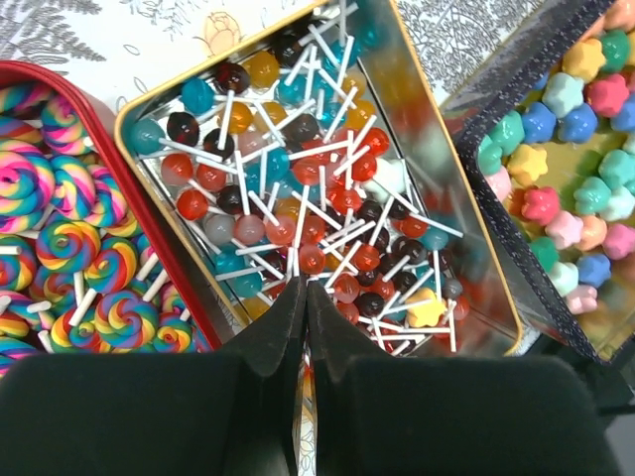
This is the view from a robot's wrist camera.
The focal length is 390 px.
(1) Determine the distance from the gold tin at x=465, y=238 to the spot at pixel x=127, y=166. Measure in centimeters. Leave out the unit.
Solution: 15.9
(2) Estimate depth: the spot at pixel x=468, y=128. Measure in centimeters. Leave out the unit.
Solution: 17.3
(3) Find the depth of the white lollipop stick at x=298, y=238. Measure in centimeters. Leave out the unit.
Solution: 18.2
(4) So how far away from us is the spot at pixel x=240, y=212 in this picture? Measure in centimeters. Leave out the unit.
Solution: 18.0
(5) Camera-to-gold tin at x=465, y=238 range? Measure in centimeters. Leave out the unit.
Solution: 19.9
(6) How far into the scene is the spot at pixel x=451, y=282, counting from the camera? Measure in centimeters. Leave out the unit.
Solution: 22.4
